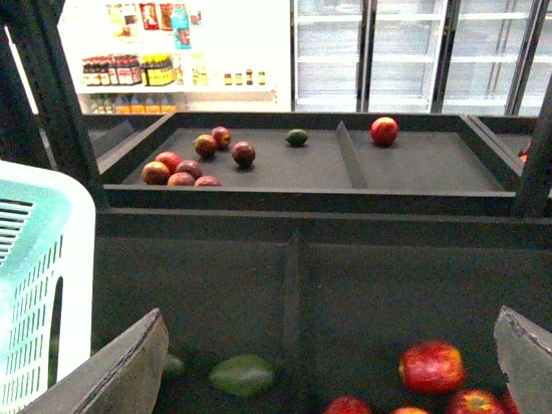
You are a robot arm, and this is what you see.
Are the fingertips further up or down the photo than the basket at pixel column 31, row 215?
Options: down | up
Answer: down
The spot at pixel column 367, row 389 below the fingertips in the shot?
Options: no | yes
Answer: yes
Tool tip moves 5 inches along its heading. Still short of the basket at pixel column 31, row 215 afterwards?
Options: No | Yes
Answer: Yes
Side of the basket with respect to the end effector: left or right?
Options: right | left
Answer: left
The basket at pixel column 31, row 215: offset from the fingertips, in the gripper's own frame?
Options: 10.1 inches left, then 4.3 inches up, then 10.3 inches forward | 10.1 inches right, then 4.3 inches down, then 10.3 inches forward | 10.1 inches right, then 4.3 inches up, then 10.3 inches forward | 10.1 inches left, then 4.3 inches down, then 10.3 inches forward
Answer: 10.1 inches left, then 4.3 inches down, then 10.3 inches forward
